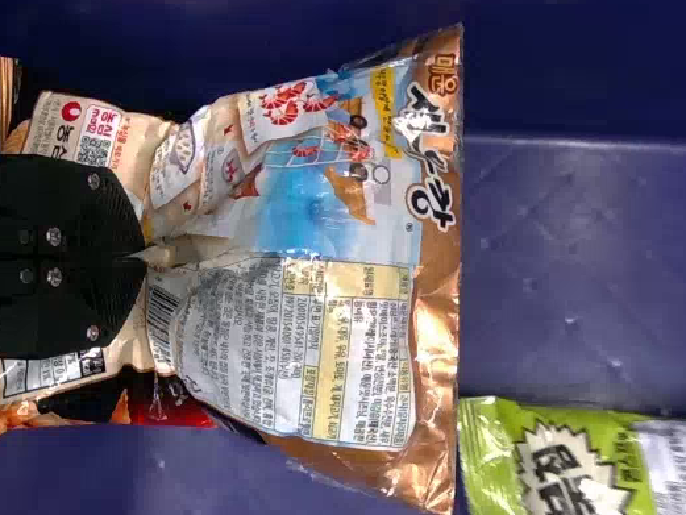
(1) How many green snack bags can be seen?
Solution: One green bag
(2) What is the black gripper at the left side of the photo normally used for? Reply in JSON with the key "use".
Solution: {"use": "grasping and holding objects"}
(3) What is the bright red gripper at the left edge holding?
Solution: The gripper is black, not red; it holds a snack bag.
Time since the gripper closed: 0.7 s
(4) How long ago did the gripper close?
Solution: 0.7 s
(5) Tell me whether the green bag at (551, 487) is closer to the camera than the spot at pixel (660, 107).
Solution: yes
